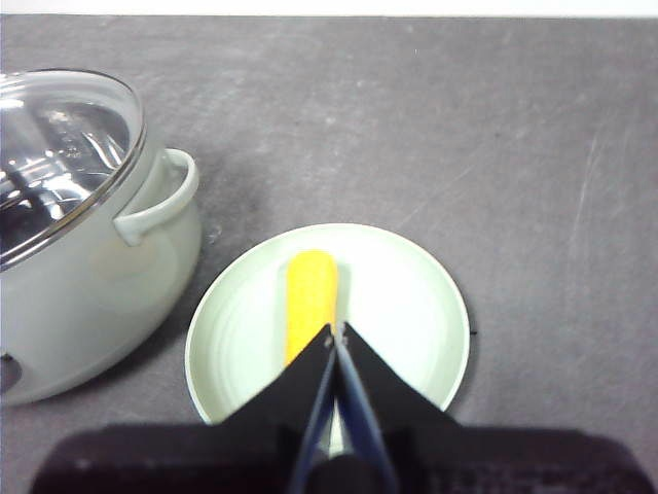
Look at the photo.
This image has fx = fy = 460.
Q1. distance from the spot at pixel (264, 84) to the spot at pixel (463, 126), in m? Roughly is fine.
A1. 0.27 m

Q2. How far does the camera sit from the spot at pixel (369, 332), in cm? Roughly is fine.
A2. 35 cm

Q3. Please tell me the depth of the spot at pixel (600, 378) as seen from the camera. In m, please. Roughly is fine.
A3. 0.31 m

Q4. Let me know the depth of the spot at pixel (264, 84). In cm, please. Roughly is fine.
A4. 62 cm

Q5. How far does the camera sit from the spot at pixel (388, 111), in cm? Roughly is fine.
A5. 55 cm

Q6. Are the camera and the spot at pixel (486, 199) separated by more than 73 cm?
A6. no

